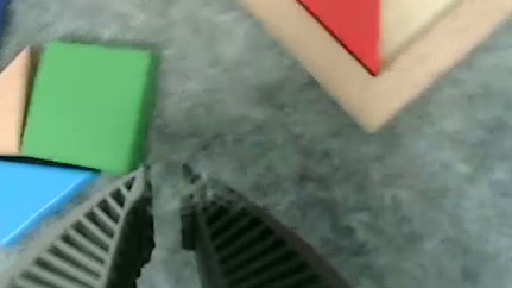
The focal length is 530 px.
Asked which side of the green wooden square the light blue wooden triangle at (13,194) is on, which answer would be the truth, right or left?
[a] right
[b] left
b

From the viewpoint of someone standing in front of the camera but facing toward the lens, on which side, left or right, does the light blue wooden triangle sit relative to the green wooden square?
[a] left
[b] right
b

